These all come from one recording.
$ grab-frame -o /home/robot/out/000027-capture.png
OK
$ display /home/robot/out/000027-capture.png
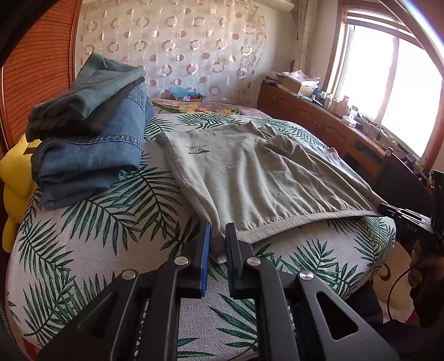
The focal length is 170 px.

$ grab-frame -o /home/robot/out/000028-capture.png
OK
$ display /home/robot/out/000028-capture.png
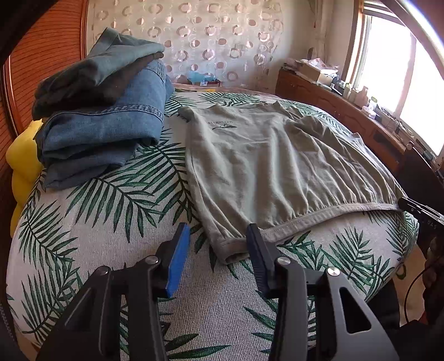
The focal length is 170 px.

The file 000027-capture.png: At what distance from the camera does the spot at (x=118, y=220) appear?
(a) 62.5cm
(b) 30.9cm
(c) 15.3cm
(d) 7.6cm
(c) 15.3cm

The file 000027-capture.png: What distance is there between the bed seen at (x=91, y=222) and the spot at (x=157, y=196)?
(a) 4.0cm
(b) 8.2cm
(b) 8.2cm

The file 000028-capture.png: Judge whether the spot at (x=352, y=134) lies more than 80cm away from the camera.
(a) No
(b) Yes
(a) No

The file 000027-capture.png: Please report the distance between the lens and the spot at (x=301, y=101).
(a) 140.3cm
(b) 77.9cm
(a) 140.3cm

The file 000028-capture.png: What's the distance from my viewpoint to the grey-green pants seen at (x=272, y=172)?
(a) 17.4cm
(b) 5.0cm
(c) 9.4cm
(a) 17.4cm

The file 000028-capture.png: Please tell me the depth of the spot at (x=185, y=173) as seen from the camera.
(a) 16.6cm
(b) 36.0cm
(a) 16.6cm

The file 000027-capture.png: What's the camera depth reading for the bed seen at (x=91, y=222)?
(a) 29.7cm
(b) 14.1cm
(b) 14.1cm

